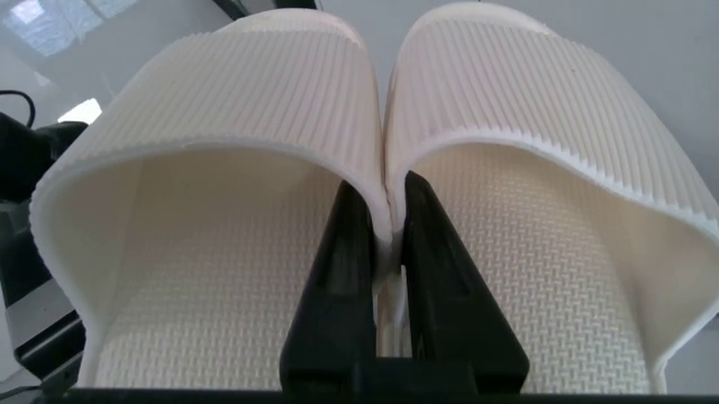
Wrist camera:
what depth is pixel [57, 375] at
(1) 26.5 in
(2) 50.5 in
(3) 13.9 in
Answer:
3
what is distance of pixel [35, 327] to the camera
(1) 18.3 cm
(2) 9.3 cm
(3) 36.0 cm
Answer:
3
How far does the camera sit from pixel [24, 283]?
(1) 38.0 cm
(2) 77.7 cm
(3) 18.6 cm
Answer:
1
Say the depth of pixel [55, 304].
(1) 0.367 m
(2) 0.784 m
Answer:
1
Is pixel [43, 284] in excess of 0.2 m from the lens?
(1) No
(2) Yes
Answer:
2
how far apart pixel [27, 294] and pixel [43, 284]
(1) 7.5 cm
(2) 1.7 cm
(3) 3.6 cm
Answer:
2
